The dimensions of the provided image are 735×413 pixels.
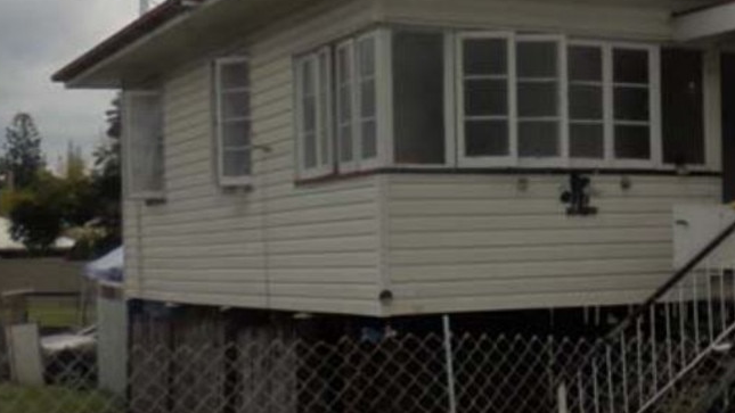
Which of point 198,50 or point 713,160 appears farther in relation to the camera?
point 198,50

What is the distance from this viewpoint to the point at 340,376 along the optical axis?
1373 centimetres

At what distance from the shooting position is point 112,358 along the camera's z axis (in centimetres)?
2321

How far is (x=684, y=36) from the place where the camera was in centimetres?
1316

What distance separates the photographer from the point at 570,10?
12.9 m

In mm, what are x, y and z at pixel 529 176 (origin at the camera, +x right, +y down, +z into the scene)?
(1261, -231, 12712)

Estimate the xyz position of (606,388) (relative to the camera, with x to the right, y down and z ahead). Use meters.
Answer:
(1.79, 1.37, 12.16)

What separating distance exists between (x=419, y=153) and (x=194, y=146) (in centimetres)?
536

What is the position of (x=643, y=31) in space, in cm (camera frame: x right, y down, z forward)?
(224, -143, 1316)

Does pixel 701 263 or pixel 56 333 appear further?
pixel 56 333

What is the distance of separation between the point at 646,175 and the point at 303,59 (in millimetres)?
3086

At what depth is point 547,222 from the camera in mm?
12790

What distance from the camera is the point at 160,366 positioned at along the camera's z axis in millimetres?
19388

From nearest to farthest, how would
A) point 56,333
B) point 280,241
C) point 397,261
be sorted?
point 397,261, point 280,241, point 56,333

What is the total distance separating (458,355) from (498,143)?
5.58ft

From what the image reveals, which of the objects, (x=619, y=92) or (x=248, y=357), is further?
(x=248, y=357)

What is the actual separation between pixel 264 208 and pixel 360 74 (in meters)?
2.75

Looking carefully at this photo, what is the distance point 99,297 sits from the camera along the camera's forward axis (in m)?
23.9

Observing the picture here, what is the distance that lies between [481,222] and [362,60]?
1.54 m

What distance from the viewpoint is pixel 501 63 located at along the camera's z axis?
41.5 ft

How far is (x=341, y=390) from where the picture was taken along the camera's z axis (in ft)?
44.5

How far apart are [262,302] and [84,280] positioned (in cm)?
1862

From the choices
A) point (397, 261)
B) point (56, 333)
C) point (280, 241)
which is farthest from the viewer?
point (56, 333)
